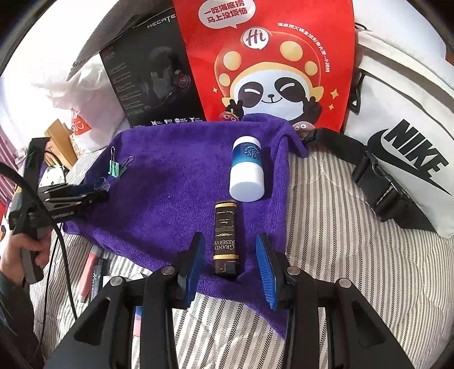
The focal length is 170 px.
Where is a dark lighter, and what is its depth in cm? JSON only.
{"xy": [226, 244], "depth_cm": 15.3}
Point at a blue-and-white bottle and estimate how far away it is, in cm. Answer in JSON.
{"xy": [247, 173], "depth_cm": 16.9}
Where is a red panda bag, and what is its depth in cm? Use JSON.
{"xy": [267, 62], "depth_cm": 17.3}
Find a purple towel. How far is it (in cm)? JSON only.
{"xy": [176, 199], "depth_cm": 20.8}
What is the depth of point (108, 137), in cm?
34.2
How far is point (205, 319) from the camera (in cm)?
12.4
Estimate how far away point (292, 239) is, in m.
0.160
